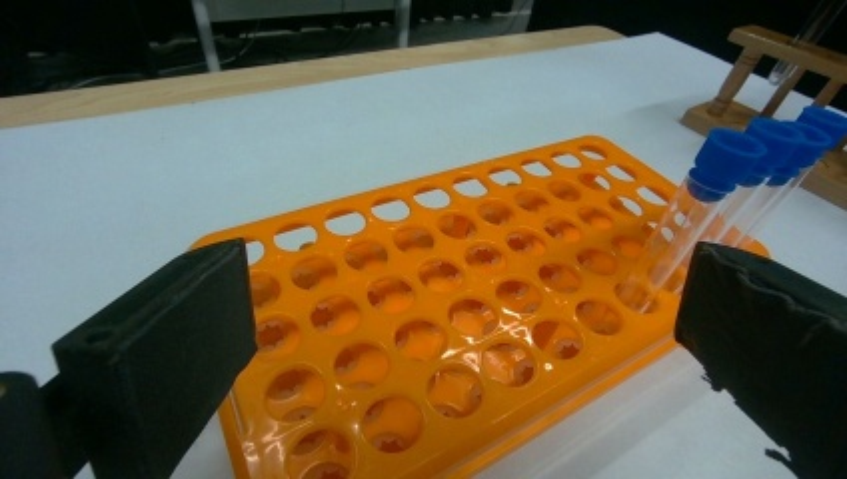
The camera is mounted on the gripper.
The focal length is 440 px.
Across, is the blue cap seen at (730, 154) bigger than 0.03 metres? Reply YES or NO.
Answer: NO
Work out how far the blue cap seen at (730, 154) is from the orange rack seen at (448, 330). (Unit: metres) A rough figure will do. Digits only.
Answer: 0.11
